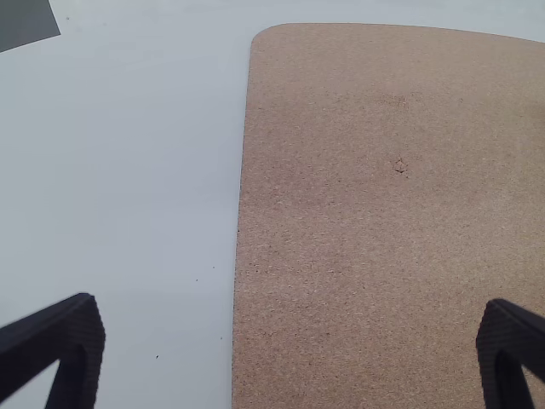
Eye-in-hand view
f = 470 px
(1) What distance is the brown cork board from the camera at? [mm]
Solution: 343 mm.
